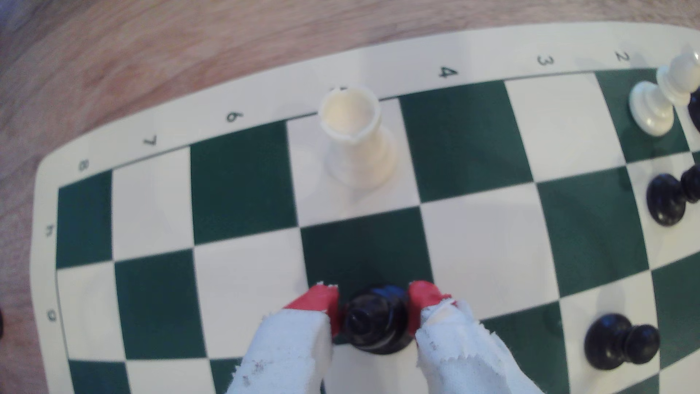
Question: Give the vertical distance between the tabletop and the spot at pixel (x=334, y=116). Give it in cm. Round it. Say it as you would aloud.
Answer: Three centimetres

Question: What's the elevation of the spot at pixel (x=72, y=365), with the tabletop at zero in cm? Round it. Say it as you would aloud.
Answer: Zero centimetres

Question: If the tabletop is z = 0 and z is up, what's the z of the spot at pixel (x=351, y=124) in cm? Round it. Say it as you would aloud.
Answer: Three centimetres

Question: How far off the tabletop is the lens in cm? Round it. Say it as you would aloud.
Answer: Thirteen centimetres

